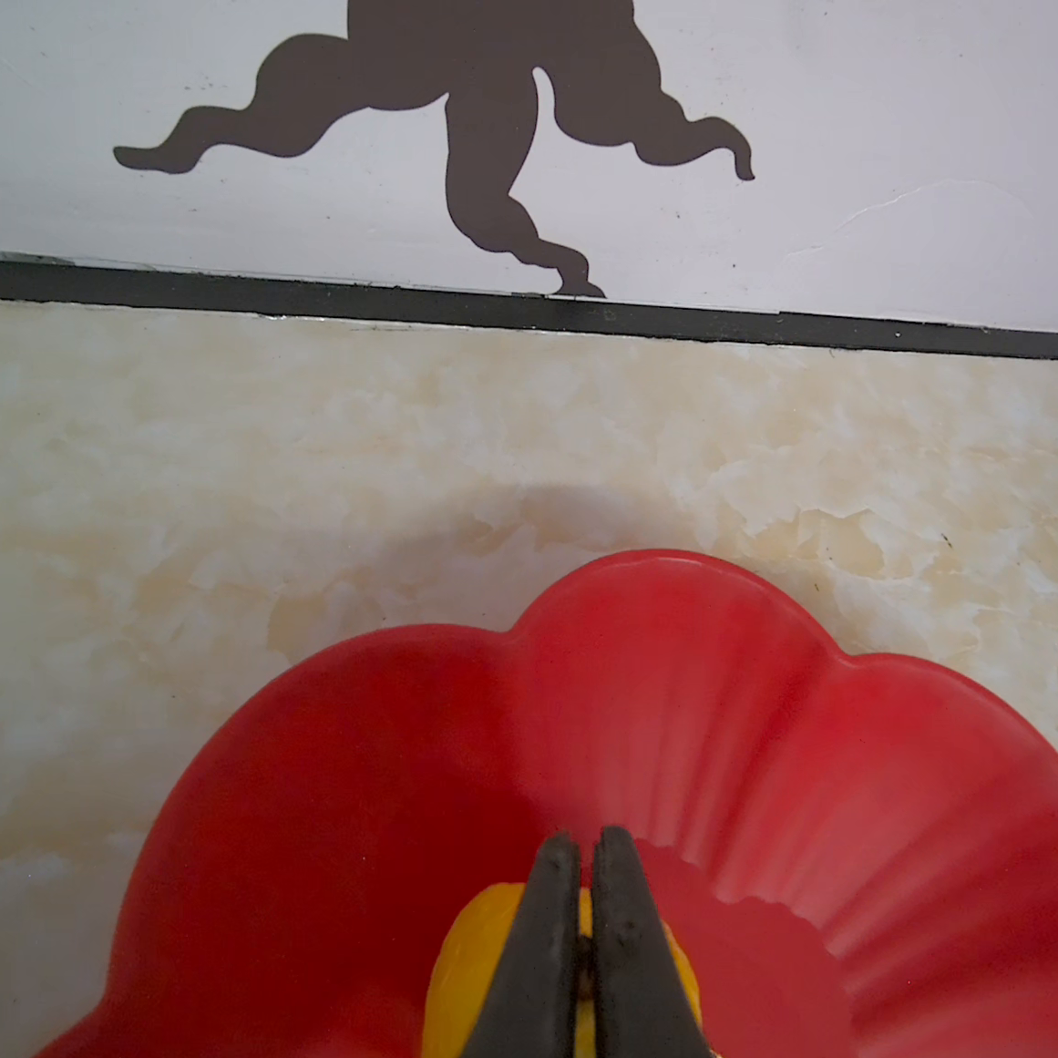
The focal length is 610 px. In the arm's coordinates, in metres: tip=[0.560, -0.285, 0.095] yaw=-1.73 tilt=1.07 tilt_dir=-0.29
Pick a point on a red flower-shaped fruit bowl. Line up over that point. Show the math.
Red flower-shaped fruit bowl: at (889, 878)
Going straight down, the gripper lands at: (511, 908)
Error right in the image ~ 0.098 m
Error up in the image ~ 0.006 m
Image right, in the arm's axes = (cos(yaw), sin(yaw)) = (cos(-1.73), sin(-1.73)) = (-0.159, -0.987)
Image up, in the arm's axes = (-sin(yaw), cos(yaw)) = (0.987, -0.159)
Move = error right * image right + error up * image up = 0.098 * (-0.159, -0.987) + 0.006 * (0.987, -0.159) = (-0.010, -0.098) m
Goal = tip + move = (0.560, -0.285) + (-0.010, -0.098) = (0.550, -0.383) m
Distance to move = sqrt((-0.010)**2 + (-0.098)**2) = 0.099 m
Already lined up (within 0.02 m)? 0.099 >= 0.02, so no
